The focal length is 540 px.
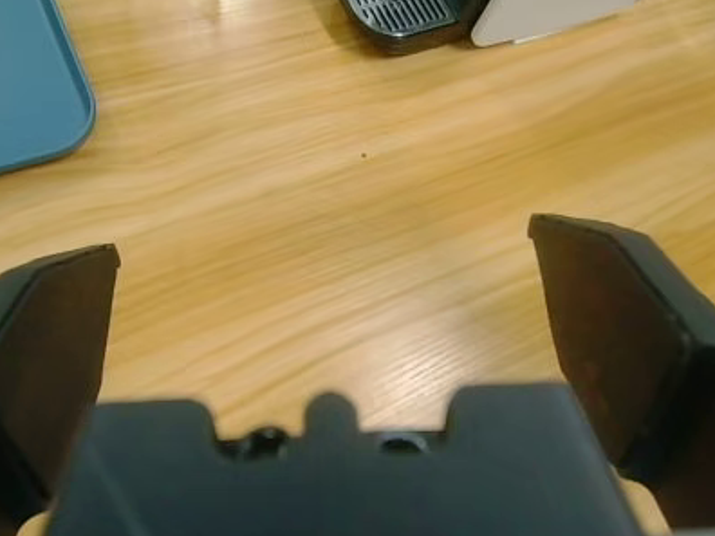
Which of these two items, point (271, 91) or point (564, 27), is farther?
point (564, 27)

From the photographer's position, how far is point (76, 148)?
0.328 metres

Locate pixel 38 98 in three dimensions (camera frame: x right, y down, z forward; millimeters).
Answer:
(-203, -109, 331)

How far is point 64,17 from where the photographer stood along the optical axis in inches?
14.08

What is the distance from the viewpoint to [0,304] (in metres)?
0.081

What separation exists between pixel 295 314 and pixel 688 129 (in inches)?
15.00

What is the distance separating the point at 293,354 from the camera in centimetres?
32.1

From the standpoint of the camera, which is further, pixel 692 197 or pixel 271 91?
pixel 692 197

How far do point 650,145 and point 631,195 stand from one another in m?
0.057

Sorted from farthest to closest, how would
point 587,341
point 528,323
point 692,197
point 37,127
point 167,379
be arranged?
point 692,197, point 528,323, point 37,127, point 167,379, point 587,341

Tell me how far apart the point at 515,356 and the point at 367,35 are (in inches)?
9.90

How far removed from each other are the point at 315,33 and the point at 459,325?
0.243 meters

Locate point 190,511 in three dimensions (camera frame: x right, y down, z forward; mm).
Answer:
(-15, 22, 46)

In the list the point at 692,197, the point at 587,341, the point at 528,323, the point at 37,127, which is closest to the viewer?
the point at 587,341

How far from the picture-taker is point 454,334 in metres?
0.355

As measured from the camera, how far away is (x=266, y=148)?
1.198 feet

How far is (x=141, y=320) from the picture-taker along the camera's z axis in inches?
11.96

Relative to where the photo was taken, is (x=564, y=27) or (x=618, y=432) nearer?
(x=618, y=432)

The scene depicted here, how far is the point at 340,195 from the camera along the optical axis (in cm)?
36.8

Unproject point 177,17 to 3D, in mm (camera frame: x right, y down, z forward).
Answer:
(-129, -180, 382)

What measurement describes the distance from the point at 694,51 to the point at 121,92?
49.9cm

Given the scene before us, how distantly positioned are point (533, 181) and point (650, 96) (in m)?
0.156

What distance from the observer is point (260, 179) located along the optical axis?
356mm
